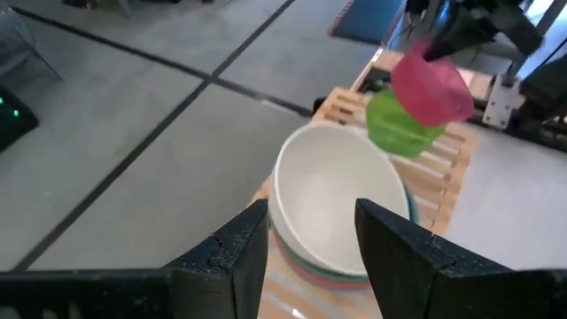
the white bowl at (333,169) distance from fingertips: 22.0 centimetres.
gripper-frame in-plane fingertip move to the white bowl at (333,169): Right 4.3 centimetres, down 6.4 centimetres.
